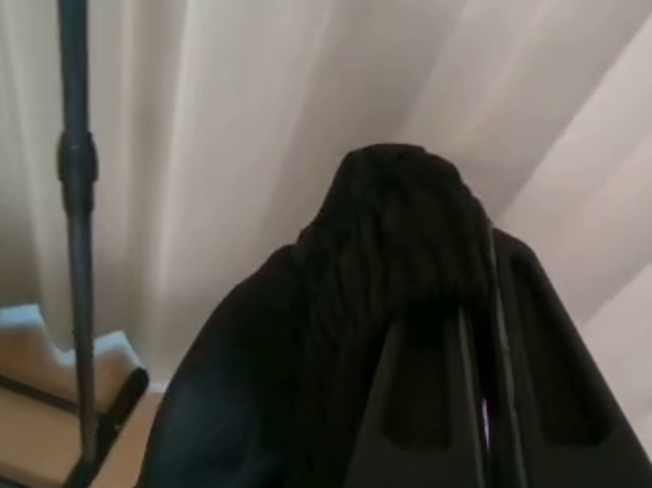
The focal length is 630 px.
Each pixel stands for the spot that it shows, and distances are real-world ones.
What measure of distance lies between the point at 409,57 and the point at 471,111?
0.298 ft

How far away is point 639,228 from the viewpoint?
678 mm

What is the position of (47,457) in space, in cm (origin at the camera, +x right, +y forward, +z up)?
(-50.3, 122.5, -39.5)

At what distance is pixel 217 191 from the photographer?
90.9 cm

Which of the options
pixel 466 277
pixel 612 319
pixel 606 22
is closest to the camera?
pixel 466 277

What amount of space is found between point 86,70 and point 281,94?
0.298m

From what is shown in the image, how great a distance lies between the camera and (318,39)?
72.3 centimetres

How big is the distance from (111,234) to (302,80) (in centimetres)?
49.4

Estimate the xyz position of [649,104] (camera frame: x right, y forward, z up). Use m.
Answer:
(0.304, 0.564, 0.133)

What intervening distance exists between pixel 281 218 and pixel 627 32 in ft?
1.786

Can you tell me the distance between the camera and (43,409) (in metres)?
1.277

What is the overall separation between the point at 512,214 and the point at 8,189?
0.788 metres

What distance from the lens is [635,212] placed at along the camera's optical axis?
2.179 ft

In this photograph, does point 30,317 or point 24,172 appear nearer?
point 24,172

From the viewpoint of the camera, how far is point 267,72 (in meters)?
0.763

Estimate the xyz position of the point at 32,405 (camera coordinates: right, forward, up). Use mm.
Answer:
(-550, 1277, -309)

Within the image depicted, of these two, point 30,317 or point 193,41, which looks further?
point 30,317

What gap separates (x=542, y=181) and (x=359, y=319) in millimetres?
621

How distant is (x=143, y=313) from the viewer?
1.180 metres

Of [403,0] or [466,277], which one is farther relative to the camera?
[403,0]

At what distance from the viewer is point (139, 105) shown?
859mm

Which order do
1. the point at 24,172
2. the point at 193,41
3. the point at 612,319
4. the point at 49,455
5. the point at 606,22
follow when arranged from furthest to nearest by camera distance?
1. the point at 49,455
2. the point at 24,172
3. the point at 612,319
4. the point at 193,41
5. the point at 606,22

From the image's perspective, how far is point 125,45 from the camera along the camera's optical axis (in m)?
0.814
